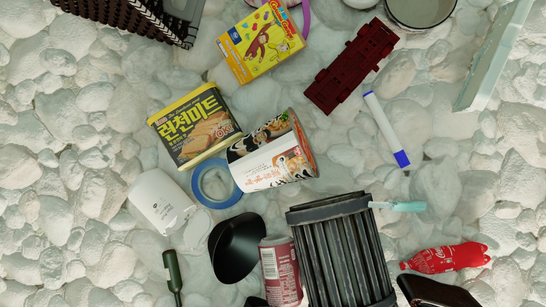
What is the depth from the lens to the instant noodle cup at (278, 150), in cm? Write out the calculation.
Edges: (229, 170), (308, 140)
Actual size across the line of sight ≈ 13.9 cm
Apparent size = √((308 - 229)² + (170 - 140)²) = 85 px
Focal length ≈ 390 px
Depth = focal length · actual size / apparent size = 390 · 13.9 / 85 = 63.8 cm
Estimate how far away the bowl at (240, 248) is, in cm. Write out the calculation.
Edges: (237, 215), (237, 282)
Actual size across the line of sight ≈ 11.3 cm
Apparent size = 282 - 215 = 67 px
Depth = focal length · actual size / apparent size = 390 · 11.3 / 67 = 65.8 cm
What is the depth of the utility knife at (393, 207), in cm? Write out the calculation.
Edges: (367, 206), (426, 206)
Actual size across the line of sight ≈ 9.2 cm
Apparent size = 426 - 367 = 59 px
Depth = focal length · actual size / apparent size = 390 · 9.2 / 59 = 60.8 cm
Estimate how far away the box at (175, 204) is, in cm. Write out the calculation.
Edges: (132, 182), (202, 246)
Actual size across the line of sight ≈ 16.2 cm
Apparent size = √((202 - 132)² + (246 - 182)²) = 95 px
Depth = focal length · actual size / apparent size = 390 · 16.2 / 95 = 66.5 cm
